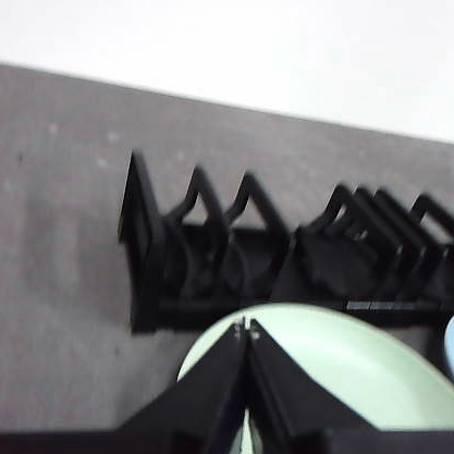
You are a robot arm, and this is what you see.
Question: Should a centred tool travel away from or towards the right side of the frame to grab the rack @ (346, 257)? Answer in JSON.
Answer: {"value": "towards"}

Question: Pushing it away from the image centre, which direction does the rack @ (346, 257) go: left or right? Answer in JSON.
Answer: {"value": "right"}

